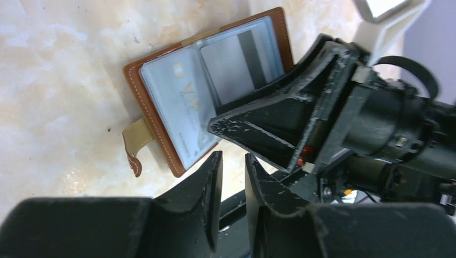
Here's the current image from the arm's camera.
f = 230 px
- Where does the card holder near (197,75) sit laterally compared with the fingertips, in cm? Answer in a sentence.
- Measured sideways from the fingers, the position of the card holder near (197,75) is 3.1 centimetres left.
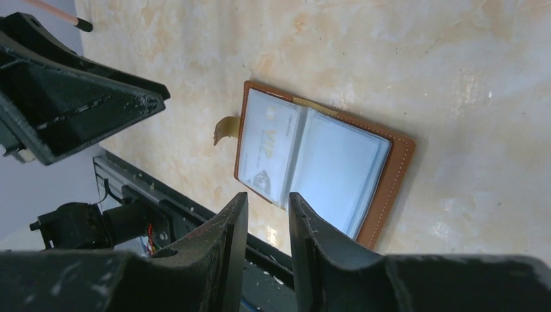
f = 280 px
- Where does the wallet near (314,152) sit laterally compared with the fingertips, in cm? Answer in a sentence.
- Measured sideways from the fingers, the position of the wallet near (314,152) is 3.5 centimetres right.
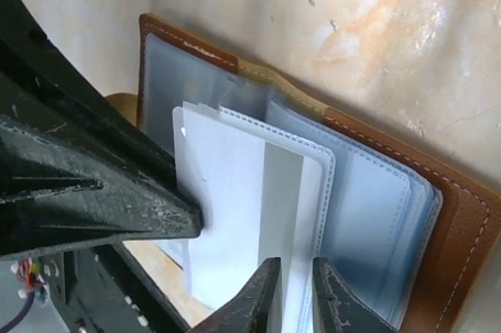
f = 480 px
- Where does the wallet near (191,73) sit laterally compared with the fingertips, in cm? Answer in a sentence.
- Measured sideways from the fingers, the position of the wallet near (191,73) is 3.8 centimetres left.
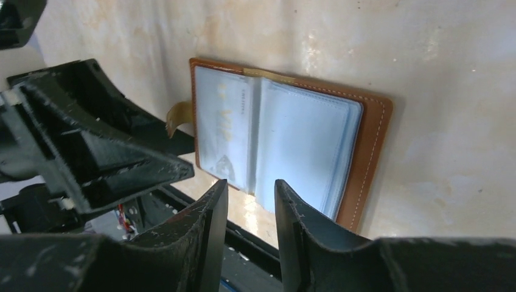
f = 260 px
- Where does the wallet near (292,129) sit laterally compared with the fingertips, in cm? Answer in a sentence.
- Measured sideways from the fingers, the position of the wallet near (292,129) is 2.6 centimetres right.
